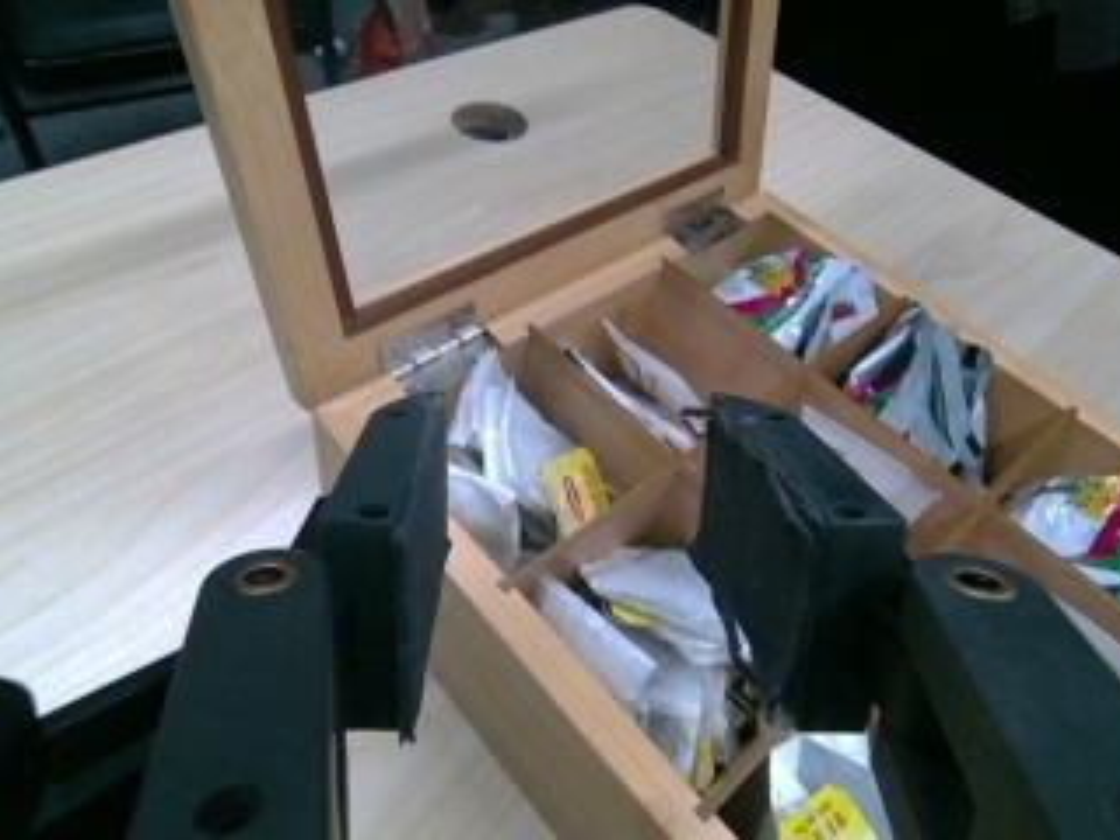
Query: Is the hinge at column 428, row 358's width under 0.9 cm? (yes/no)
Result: No.
